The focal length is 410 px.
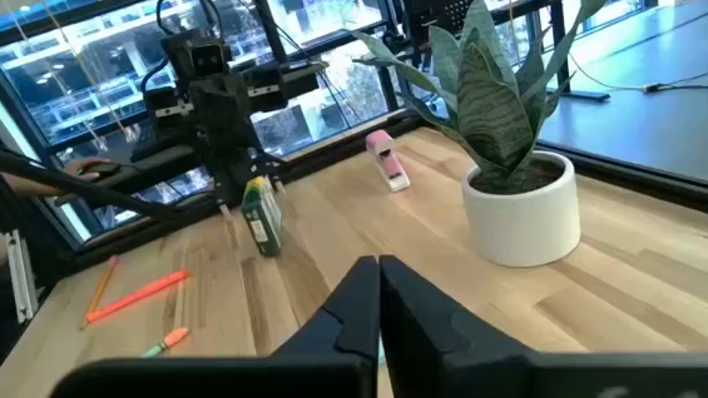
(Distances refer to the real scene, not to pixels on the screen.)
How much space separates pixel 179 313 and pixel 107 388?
1.603ft

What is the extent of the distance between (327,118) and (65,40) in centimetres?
226.7

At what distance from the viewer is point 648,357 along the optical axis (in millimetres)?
36

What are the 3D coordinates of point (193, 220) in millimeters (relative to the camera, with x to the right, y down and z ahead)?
(-289, 40, 725)

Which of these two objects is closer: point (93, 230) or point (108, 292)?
point (108, 292)

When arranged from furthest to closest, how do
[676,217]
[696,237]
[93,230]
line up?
[93,230], [676,217], [696,237]

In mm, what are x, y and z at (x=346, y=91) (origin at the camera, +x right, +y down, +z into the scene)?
(-71, -988, 3776)

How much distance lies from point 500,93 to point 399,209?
0.260m

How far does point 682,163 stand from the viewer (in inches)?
73.61

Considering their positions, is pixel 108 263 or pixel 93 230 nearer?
pixel 108 263

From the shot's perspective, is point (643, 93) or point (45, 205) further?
point (643, 93)

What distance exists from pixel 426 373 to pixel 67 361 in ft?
1.765

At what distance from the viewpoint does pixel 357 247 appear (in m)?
0.484

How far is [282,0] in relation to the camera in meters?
3.475

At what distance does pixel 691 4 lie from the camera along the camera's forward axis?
3.888 metres

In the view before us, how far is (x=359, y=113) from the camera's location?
3.832 meters

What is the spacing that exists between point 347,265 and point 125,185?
801 mm

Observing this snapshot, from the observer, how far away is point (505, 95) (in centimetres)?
30.0

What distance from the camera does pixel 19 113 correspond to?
127.75 inches

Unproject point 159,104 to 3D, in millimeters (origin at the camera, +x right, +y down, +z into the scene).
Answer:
(-253, -123, 523)

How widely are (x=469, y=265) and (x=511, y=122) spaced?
0.475ft

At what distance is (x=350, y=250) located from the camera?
1.576ft

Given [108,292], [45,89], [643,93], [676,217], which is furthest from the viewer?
[45,89]
